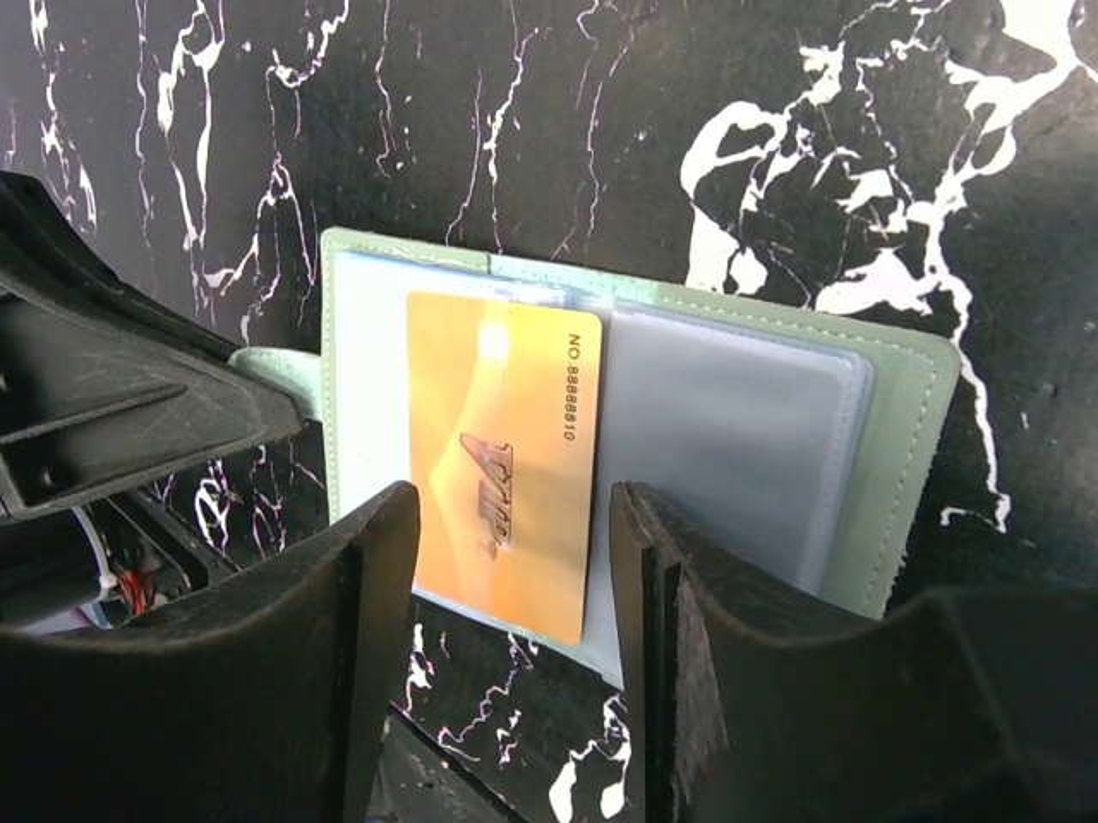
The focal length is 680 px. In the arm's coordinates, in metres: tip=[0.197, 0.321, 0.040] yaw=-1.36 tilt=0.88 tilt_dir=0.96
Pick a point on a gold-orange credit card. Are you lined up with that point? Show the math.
Gold-orange credit card: pixel (506, 455)
Spot straight below the gripper: (552, 476)
Error right in the picture ~ -0.013 m
Error up in the picture ~ 0.003 m
Picture right, in the arm's axes = (cos(yaw), sin(yaw)) = (cos(-1.36), sin(-1.36)) = (0.209, -0.978)
Picture up, in the arm's axes = (-sin(yaw), cos(yaw)) = (0.978, 0.209)
Move = error right * picture right + error up * picture up = -0.013 * (0.209, -0.978) + 0.003 * (0.978, 0.209) = (0.000, 0.013) m
Goal = tip + move = (0.197, 0.321) + (0.000, 0.013) = (0.197, 0.334) m
Length of the move = sqrt(0.000**2 + 0.013**2) = 0.013 m
Lined up (within 0.02 m)? 0.013 < 0.02, so yes
